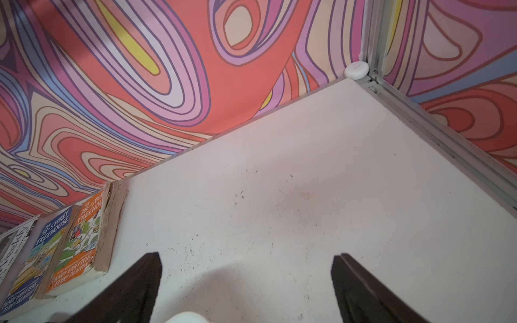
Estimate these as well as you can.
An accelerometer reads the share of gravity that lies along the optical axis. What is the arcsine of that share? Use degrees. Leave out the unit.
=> 48
